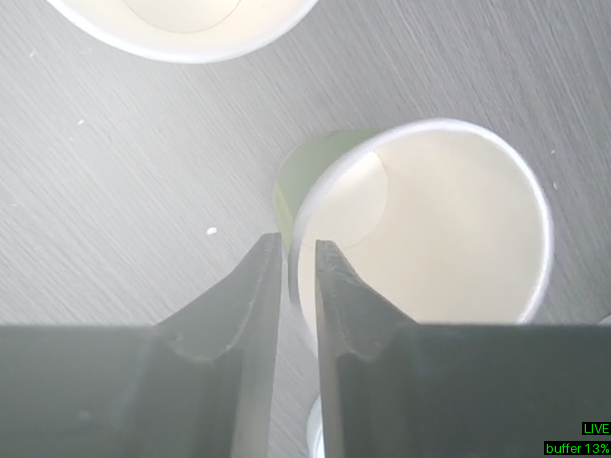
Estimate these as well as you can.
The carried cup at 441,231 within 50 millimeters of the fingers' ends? No
